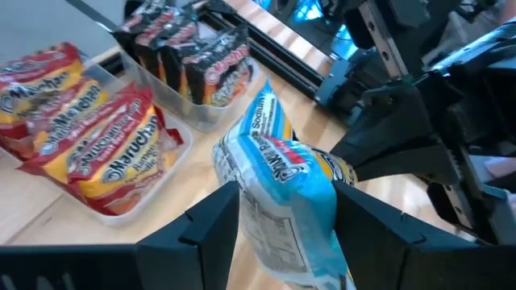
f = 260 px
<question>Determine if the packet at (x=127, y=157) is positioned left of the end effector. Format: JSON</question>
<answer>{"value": true}</answer>
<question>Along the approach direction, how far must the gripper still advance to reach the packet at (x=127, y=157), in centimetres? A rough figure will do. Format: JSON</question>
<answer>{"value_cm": 16}</answer>
